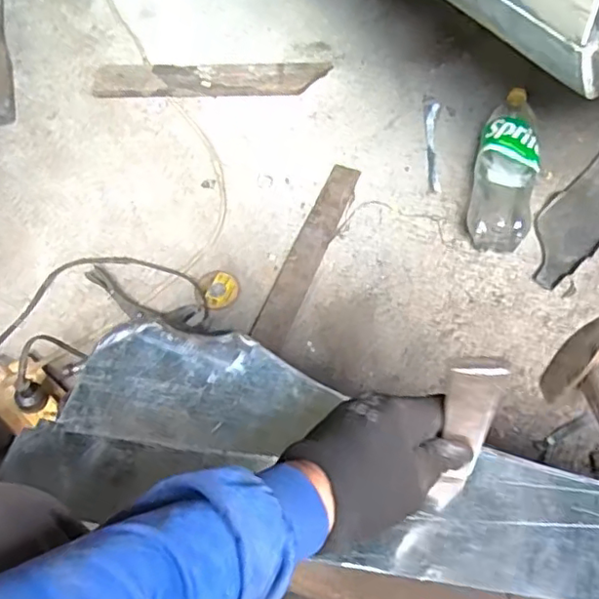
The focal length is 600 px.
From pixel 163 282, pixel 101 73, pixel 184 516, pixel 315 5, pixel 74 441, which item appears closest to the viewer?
pixel 184 516

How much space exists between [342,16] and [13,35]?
27.86 inches

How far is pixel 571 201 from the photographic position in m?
1.007

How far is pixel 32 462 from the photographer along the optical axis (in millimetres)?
495

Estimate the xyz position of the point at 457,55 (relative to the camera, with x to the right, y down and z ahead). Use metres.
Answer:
(0.321, -0.497, 1.211)

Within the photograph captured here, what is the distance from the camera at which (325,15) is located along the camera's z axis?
1290 millimetres

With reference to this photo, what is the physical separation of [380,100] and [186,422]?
0.837m

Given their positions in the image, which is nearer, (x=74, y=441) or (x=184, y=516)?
(x=184, y=516)

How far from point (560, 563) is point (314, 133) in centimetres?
84.8

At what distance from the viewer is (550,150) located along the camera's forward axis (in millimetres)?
1078

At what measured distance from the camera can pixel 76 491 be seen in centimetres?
48.8

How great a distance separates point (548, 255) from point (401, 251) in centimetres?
23.5

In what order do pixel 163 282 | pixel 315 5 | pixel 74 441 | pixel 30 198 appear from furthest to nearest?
pixel 315 5, pixel 30 198, pixel 163 282, pixel 74 441

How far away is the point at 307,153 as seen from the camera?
1089mm

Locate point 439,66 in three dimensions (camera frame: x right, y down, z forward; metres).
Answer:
(0.281, -0.468, 1.196)

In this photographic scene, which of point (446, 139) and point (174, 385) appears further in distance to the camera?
point (446, 139)

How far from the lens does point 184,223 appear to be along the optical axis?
1.002m

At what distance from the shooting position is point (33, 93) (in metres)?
1.176

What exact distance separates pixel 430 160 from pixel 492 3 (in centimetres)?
50.8

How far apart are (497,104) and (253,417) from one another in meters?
0.856

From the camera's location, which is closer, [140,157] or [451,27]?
[140,157]

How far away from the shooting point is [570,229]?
98.1cm

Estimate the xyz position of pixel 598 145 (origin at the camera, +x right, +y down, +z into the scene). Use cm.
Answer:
(54.5, -28.0, 108.5)
